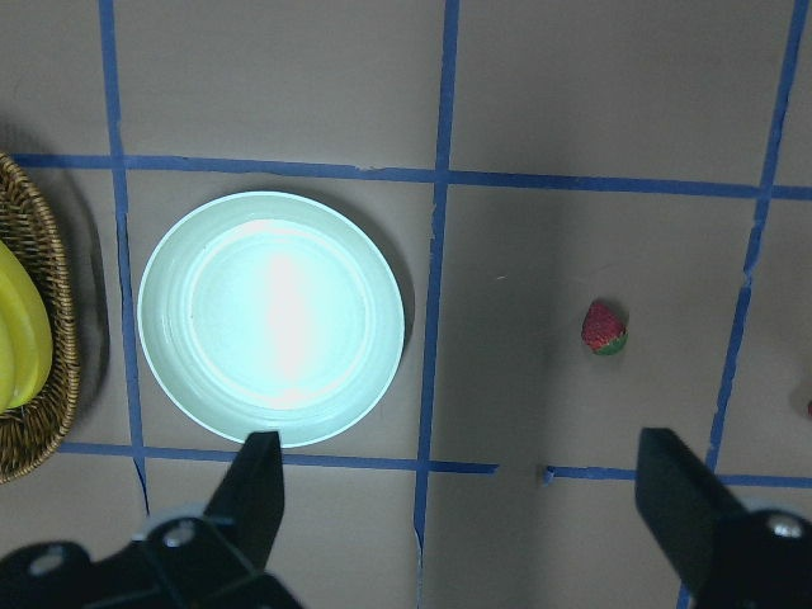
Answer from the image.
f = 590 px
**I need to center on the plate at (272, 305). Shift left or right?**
left

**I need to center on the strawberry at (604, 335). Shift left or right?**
right

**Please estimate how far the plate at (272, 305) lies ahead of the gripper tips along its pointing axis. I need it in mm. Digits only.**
295

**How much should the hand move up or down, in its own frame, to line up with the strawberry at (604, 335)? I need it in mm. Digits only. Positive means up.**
-43

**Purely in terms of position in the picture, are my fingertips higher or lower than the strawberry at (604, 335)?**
lower

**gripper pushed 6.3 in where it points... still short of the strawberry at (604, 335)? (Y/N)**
Y

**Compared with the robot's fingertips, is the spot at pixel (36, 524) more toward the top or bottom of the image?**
bottom

